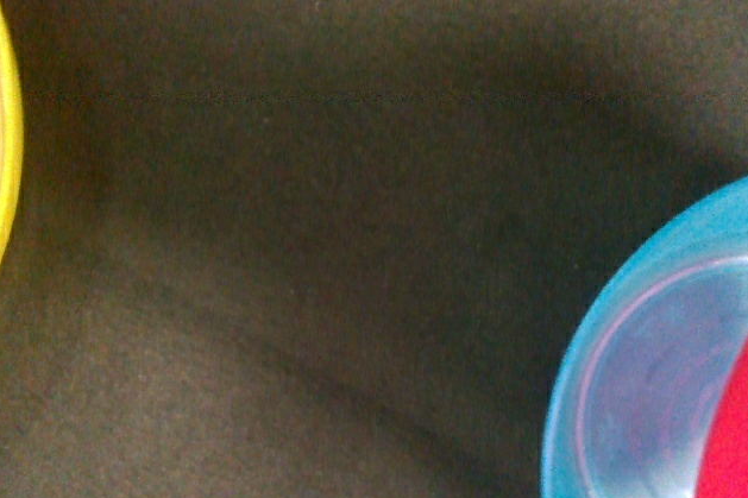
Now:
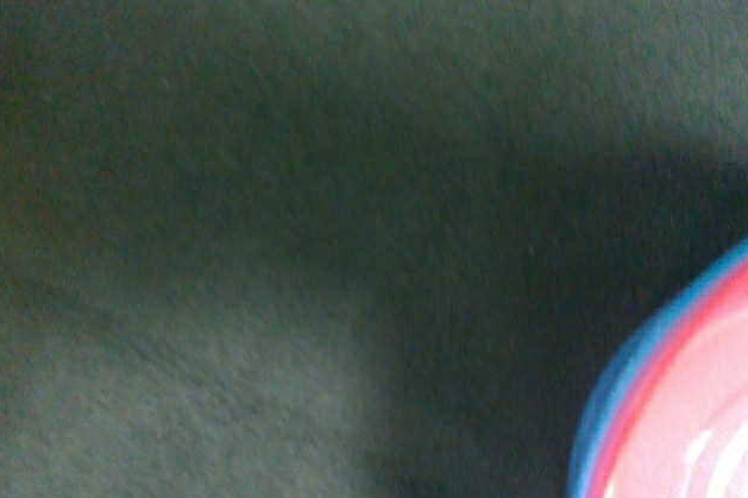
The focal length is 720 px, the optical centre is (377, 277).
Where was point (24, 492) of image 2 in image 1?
[142, 461]
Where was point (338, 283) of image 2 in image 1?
[406, 290]
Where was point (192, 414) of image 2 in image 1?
[283, 397]
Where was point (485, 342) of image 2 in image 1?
[530, 342]
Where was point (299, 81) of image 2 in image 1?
[376, 120]
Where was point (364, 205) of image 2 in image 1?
[429, 224]
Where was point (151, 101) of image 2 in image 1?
[252, 135]
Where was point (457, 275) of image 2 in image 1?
[507, 284]
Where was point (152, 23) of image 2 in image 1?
[254, 69]
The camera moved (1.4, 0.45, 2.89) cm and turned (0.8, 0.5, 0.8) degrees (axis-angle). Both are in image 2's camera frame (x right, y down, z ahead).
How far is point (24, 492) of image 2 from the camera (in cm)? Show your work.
Match in image 1: (142, 461)
Lens distortion: small
Without the rotation = (142, 461) rotated by (-0.8, -0.5, -0.8) degrees = (137, 476)
Parallax in x = 137 - 24 = 113 px
Pixels from centre = 137 - 377 = -240 px
Depth = (focal length * move right - pixels from centre * move ahead) / parallax = (720 * 1.4 - (-240) * 2.89) / 113 = (1008 - (-693.6)) / 113 = 1701.6 / 113 = 15.1 cm
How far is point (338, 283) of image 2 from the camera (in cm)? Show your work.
Match in image 1: (406, 290)
Lens distortion: small
Without the rotation = (406, 290) rotated by (-0.8, -0.5, -0.8) degrees = (400, 300)
Parallax in x = 400 - 338 = 62 px
Pixels from centre = 400 - 377 = 23 px
Depth = (focal length * move right - pixels from centre * move ahead) / parallax = (720 * 1.4 - 23 * 2.89) / 62 = (1008 - 66.47) / 62 = 941.53 / 62 = 15.2 cm
